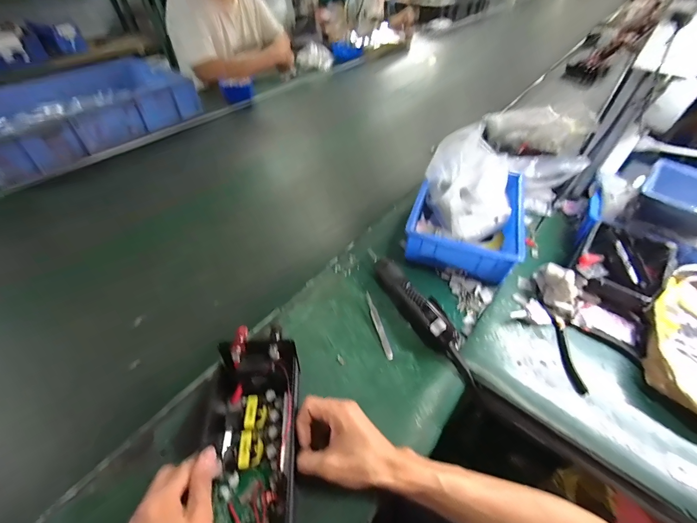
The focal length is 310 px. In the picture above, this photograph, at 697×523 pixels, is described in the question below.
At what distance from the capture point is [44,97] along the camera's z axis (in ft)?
3.272

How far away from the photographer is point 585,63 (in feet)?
4.147

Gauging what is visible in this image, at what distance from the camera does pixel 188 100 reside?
3.373 ft

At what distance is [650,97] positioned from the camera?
1.628 ft

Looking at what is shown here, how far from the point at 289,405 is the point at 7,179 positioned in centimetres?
92.6

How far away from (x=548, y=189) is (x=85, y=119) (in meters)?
1.209

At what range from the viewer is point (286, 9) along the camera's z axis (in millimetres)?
1613

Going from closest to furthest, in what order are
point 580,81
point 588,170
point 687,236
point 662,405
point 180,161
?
1. point 662,405
2. point 687,236
3. point 588,170
4. point 180,161
5. point 580,81

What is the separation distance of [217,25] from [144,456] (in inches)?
60.55

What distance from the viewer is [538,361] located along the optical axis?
18.02 inches

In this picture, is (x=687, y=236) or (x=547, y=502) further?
(x=687, y=236)

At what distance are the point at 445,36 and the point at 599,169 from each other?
188.2 centimetres

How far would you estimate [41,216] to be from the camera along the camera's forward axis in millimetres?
817

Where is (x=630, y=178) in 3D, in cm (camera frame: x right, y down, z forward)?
(62.7, -18.5, 68.1)

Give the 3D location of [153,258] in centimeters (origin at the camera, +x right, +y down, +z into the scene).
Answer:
(-65.9, -1.2, 103.6)

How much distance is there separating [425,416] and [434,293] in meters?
0.217

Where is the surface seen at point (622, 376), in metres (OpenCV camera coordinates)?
(0.396, 0.166, 0.443)

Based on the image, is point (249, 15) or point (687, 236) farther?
point (249, 15)

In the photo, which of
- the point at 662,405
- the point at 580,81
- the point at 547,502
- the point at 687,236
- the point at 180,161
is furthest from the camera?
the point at 580,81

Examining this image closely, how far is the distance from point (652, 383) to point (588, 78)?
1384mm

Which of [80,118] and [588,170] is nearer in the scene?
[588,170]

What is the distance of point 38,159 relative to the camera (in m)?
0.775

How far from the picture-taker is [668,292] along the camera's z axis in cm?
48.1
